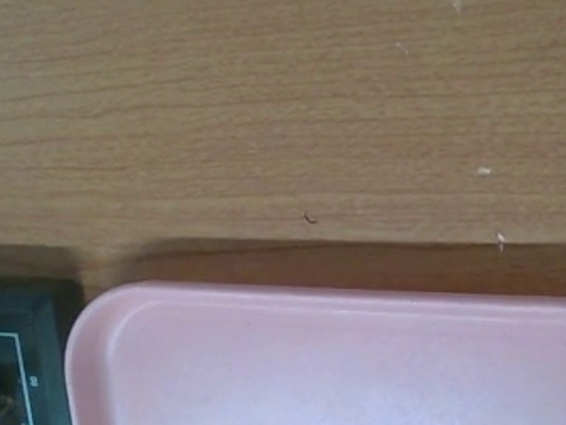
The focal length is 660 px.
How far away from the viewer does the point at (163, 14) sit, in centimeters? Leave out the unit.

19.6

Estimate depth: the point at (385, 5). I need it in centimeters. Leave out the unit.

17.2

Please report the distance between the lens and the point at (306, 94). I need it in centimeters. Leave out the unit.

18.5

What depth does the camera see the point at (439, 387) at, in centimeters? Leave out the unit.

18.6

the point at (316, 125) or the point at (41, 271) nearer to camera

point at (316, 125)

